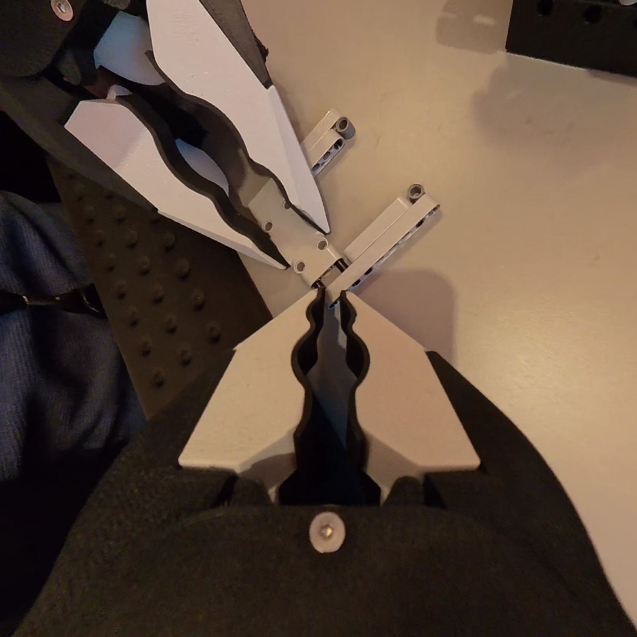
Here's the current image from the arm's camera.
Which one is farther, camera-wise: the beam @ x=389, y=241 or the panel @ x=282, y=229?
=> the panel
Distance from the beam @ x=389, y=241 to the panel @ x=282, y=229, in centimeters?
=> 6.0 cm
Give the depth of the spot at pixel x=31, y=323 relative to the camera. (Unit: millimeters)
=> 214 mm
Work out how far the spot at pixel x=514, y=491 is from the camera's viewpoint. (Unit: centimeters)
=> 5.7 cm
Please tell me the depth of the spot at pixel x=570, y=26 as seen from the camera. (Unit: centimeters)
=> 11.0 cm
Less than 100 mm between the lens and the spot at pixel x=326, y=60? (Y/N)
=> N
